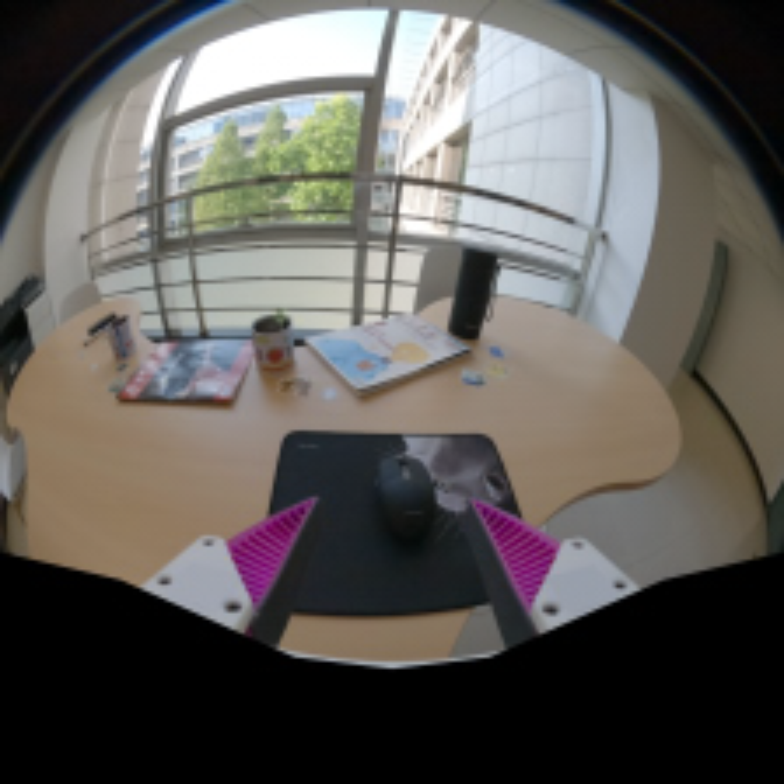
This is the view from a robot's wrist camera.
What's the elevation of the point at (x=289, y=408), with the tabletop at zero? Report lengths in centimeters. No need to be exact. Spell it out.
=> zero centimetres
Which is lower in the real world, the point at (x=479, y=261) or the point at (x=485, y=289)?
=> the point at (x=485, y=289)
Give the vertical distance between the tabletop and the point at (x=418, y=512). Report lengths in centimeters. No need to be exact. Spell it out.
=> four centimetres
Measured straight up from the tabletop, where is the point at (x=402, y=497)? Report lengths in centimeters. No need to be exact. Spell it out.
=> four centimetres
